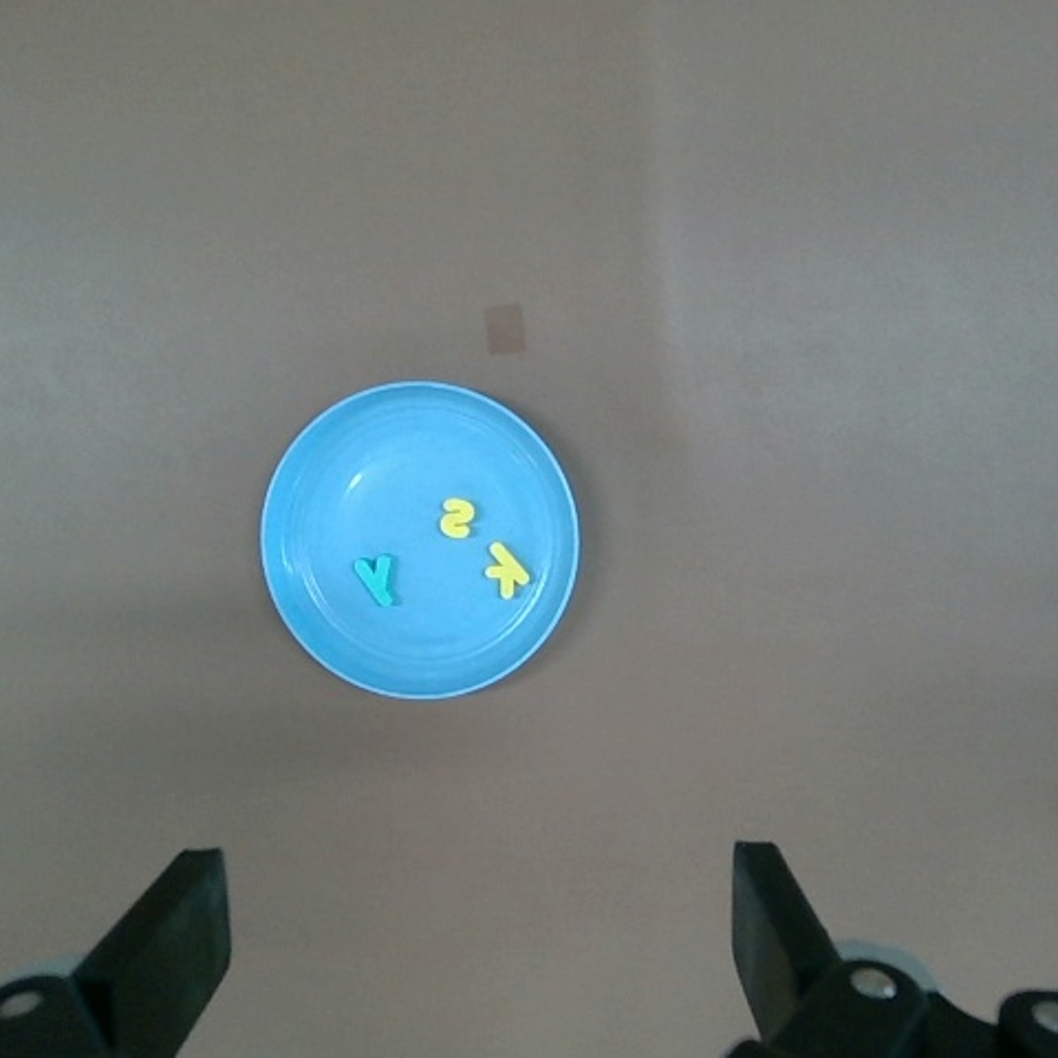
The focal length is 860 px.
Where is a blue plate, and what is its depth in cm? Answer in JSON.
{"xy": [422, 596], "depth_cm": 55.2}
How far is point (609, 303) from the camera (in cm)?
53.6
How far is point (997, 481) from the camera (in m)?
0.541
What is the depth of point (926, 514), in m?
0.544
